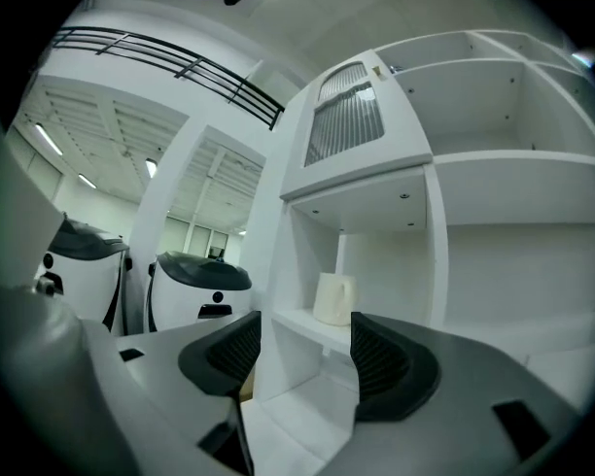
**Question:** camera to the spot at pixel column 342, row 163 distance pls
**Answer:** about 22.7 centimetres

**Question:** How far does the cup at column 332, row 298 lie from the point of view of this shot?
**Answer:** about 23.8 centimetres

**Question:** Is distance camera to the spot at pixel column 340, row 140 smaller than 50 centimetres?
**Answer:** yes

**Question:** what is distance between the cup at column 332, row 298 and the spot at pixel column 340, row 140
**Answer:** about 29.8 centimetres

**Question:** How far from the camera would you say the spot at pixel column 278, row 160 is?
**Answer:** about 133.1 centimetres

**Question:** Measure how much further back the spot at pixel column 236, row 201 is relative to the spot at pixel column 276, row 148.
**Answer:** about 154.3 centimetres

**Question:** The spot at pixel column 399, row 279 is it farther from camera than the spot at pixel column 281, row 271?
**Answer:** yes

